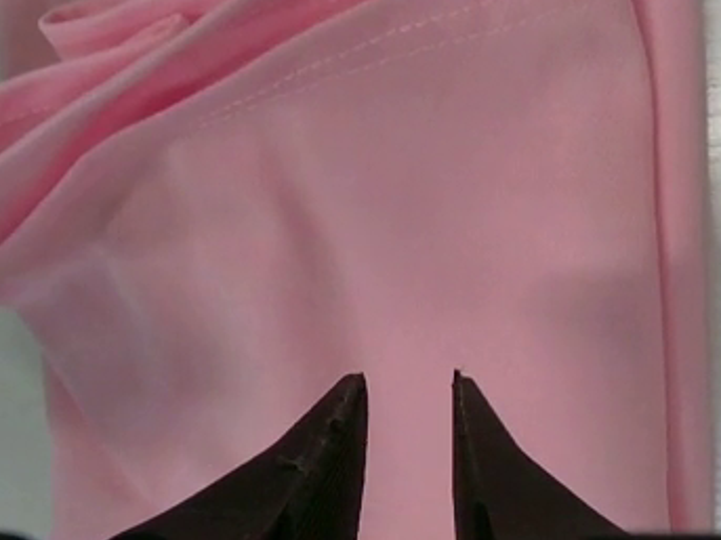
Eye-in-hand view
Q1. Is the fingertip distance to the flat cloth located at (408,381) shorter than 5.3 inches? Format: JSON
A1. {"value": true}

